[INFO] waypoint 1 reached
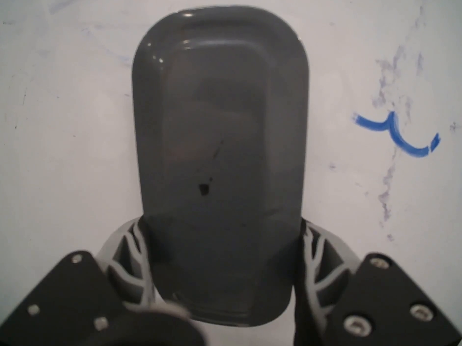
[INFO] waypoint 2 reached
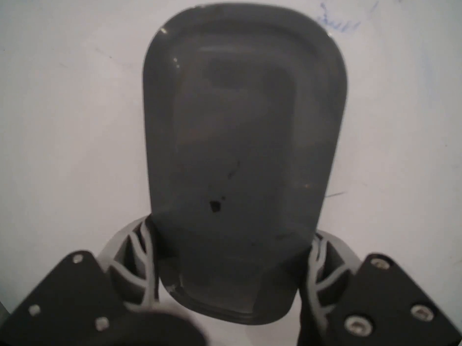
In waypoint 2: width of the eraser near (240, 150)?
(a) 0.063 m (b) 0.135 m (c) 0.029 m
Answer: a
